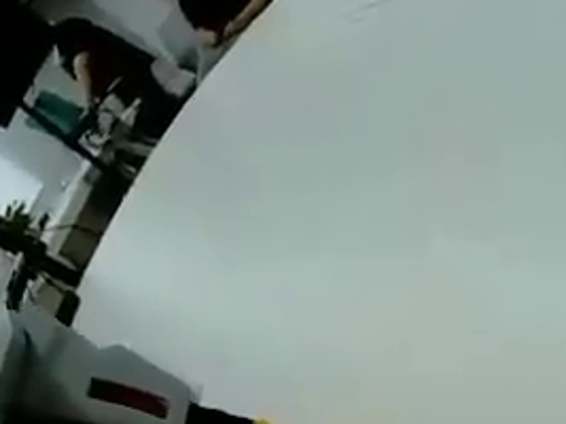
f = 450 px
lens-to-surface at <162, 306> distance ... 38.0 centimetres.
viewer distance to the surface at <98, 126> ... 200.5 centimetres.
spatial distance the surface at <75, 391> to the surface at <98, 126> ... 211.1 centimetres.
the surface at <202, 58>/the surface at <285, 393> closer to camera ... The surface at <285, 393>.
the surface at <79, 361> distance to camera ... 13.0 centimetres.
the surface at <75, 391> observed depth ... 12.5 centimetres.
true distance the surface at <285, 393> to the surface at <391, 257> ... 8.4 centimetres.
